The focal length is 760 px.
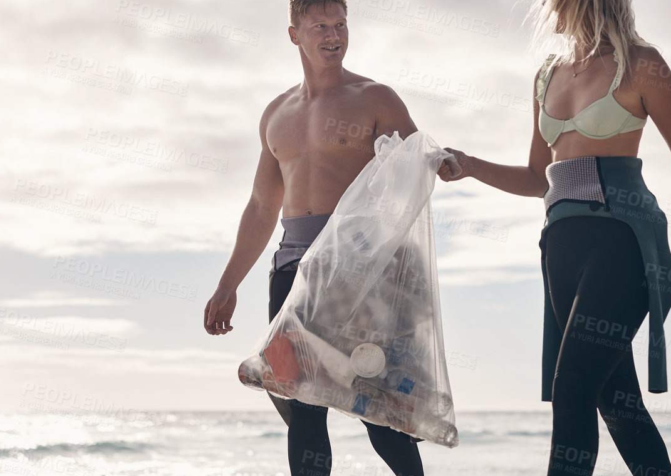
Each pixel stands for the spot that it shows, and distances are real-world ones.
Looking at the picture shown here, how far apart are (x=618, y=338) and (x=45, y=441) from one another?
11.8 metres

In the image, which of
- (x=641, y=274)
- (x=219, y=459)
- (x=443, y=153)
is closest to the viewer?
(x=641, y=274)

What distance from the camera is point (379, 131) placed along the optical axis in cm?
288

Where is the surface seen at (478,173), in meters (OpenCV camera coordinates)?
(0.50, -0.22, 2.66)

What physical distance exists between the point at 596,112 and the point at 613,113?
5 cm

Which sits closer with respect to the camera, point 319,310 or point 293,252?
point 319,310

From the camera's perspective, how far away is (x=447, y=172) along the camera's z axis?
104 inches

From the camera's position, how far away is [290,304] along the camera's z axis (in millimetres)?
2451

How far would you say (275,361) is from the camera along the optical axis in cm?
234

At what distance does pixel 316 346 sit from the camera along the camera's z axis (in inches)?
91.3

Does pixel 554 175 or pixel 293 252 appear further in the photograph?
pixel 293 252

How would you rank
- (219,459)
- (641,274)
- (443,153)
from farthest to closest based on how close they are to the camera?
(219,459), (443,153), (641,274)

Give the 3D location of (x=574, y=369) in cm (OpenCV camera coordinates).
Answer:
(69, 38, 214)

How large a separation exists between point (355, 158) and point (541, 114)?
717 millimetres

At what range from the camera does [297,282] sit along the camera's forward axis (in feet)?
8.17

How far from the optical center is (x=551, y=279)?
2336 mm

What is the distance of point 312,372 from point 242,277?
3.05 ft

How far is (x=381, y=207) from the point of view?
8.31 feet

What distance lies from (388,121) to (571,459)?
4.61ft

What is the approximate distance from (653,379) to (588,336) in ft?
0.75

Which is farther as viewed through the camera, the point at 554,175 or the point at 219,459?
the point at 219,459

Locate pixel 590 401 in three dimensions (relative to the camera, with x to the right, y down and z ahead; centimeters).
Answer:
(73, 47, 213)

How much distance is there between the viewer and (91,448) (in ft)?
38.6
